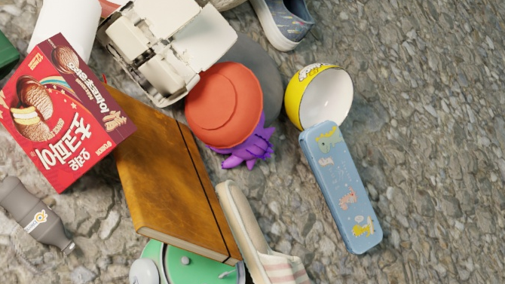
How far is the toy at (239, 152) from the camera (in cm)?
98.5
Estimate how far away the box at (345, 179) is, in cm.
104.5
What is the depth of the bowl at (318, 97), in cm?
109.7
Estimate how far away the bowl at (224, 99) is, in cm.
94.4
